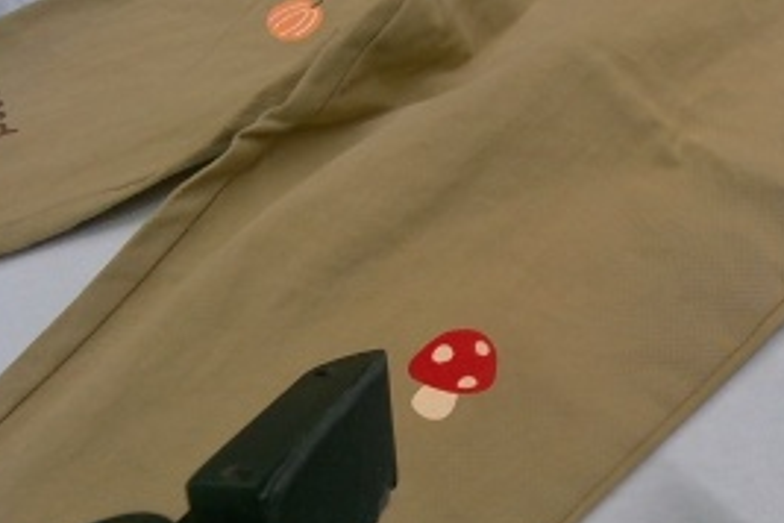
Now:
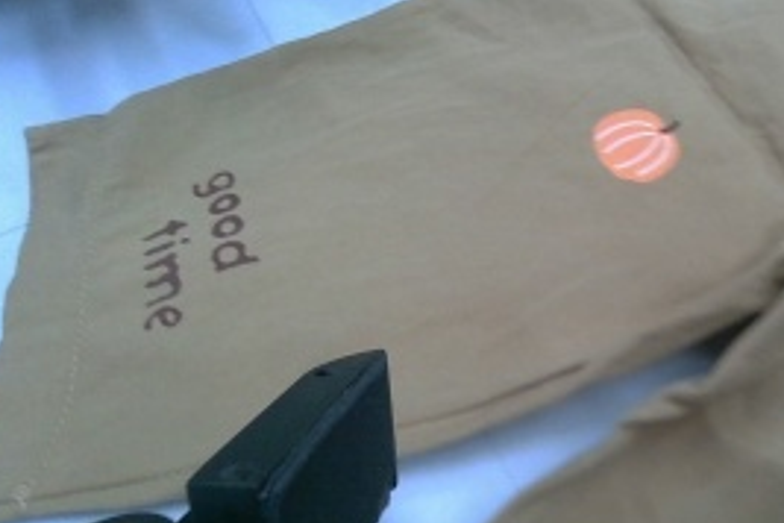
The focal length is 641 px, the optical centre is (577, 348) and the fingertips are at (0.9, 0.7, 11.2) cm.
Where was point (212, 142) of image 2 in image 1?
out of view
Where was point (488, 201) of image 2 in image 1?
[190, 70]
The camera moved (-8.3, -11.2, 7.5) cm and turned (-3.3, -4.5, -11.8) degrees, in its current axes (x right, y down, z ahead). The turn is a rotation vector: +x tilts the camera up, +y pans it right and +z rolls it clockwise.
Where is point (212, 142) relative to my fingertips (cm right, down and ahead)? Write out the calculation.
Same point in image 1: out of view, so can't triangulate
Estimated depth ≈ 20.0 cm
Right of the camera = (x - centre x) * depth / focal length = (212 - 577) * 20.0 / 641 = -11.4 cm
Down from the camera = (y - centre y) * depth / focal length = (142 - 348) * 20.0 / 641 = -6.4 cm
Offset = (right, down, depth) - fingertips = (-11.4, -6.4, 20.0) - (0.9, 0.7, 11.2) = (-12.3, -7.1, 8.8) cm
If I closed now, would that point be between the fingertips? no
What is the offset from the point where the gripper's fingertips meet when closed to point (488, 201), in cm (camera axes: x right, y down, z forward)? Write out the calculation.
Same point in image 1: (190, 70)
Lens distortion: small
With the camera's turn undone = (190, 70) rotated by (3.3, 4.5, 11.8) degrees = (312, -31)
Shift in y = -31 - 201 = -232 px
Pixels from centre = -31 - 348 = -379 px
Depth = (focal length * move down - pixels from centre * move ahead) / shift = (641 * (-11.2) - (-379) * 7.5) / (-232) = (-7179.2 - (-2842.5)) / (-232) = -4336.7 / (-232) = 18.7 cm
Right of the camera = (x - centre x) * depth / focal length = (488 - 577) * 18.7 / 641 = -2.6 cm
Down from the camera = (y - centre y) * depth / focal length = (201 - 348) * 18.7 / 641 = -4.3 cm
Offset = (right, down, depth) - fingertips = (-2.6, -4.3, 18.7) - (0.9, 0.7, 11.2) = (-3.5, -5.0, 7.5) cm
If I closed now, would that point be between the fingertips? no
